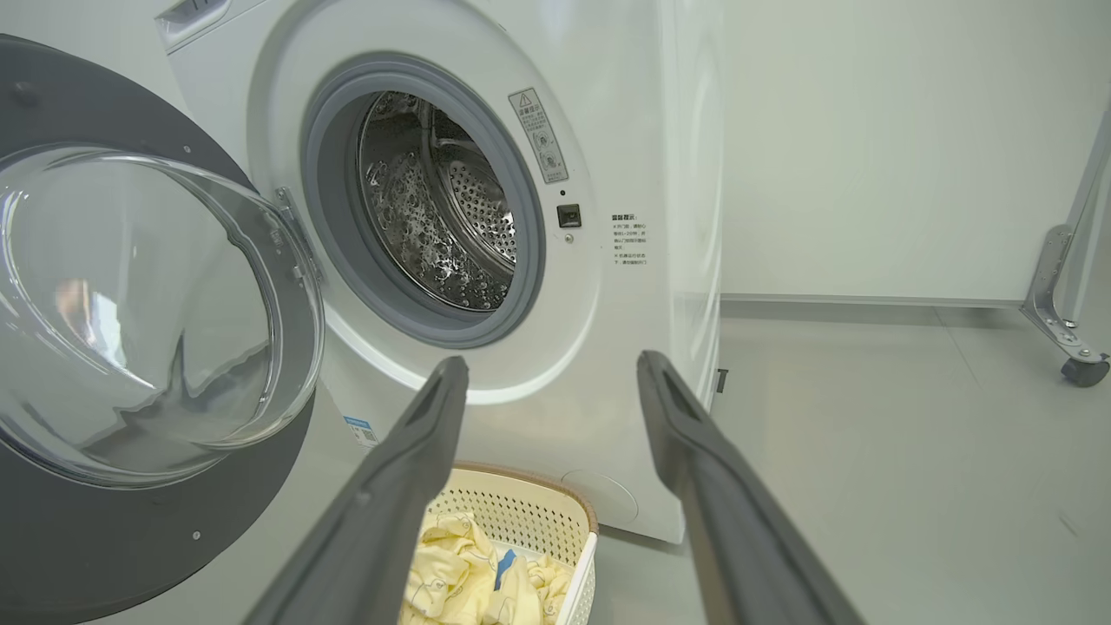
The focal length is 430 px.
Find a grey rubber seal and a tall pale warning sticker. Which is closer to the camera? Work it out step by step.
Grey rubber seal: pixel (453, 328), depth ~ 56.4 cm
Tall pale warning sticker: pixel (526, 102), depth ~ 36.9 cm
Compare the depths: 36.9 < 56.4
Closer to the camera: tall pale warning sticker
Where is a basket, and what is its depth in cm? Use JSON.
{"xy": [534, 517], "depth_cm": 58.1}
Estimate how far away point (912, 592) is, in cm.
48.5
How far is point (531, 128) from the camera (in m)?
0.378
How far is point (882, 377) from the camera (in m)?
0.812
